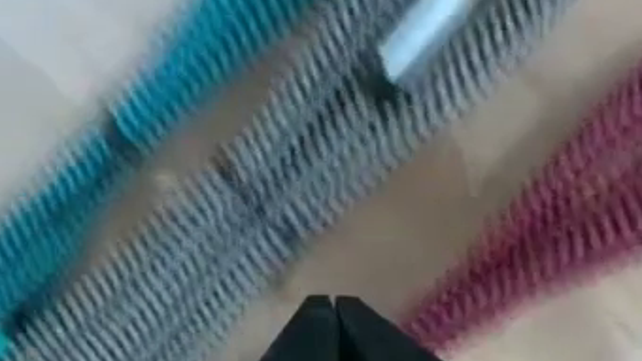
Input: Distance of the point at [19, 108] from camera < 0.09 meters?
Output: no
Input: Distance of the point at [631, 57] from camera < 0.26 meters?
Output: yes
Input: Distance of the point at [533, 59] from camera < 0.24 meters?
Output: yes
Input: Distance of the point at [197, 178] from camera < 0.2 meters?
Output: yes
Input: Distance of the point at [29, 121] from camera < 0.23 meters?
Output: yes
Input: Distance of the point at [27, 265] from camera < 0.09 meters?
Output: no
